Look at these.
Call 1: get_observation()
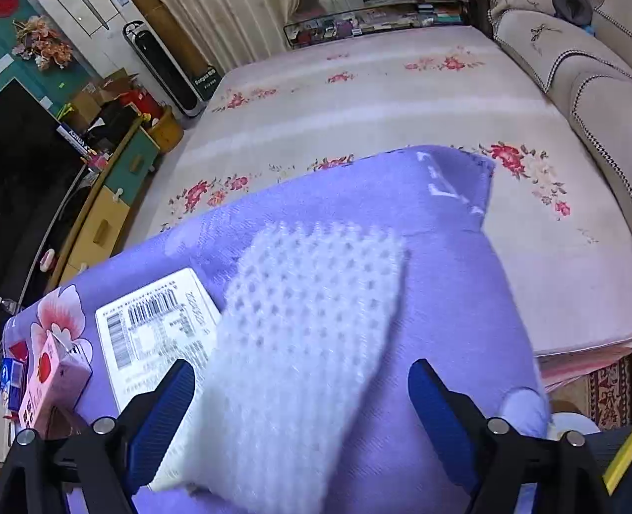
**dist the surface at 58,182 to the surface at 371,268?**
Around 1.979 metres.

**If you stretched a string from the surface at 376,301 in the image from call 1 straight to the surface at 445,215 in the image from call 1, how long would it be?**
Around 0.068 metres.

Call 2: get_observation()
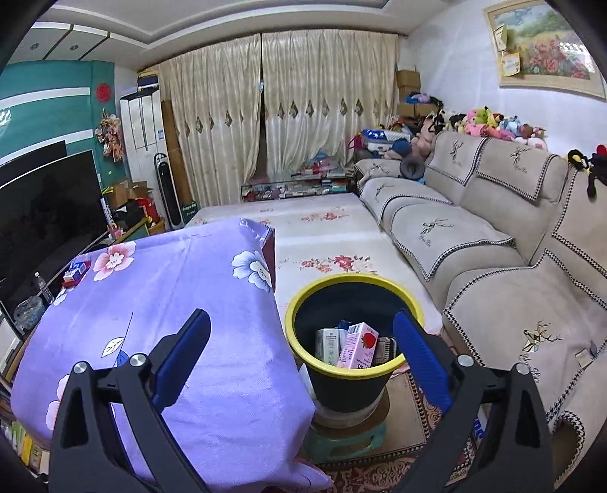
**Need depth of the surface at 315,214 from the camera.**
Around 2.079 metres.

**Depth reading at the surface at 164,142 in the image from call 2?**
Around 2.235 metres.

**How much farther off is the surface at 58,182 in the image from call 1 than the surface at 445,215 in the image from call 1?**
Around 1.127 metres.

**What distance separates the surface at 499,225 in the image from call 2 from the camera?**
Around 0.974 metres.

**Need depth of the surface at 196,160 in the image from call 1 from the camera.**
Around 1.349 metres.

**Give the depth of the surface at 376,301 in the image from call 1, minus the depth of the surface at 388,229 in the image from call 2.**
-1.347 metres.

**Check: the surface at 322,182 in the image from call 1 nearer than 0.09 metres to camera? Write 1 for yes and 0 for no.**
0

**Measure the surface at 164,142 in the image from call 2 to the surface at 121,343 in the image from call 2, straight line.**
Around 2.777 metres.

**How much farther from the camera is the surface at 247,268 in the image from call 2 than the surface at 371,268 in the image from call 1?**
0.283 metres.

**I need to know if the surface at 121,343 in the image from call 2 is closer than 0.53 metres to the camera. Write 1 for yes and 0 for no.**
1

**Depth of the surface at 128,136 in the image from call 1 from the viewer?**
Around 1.540 metres.

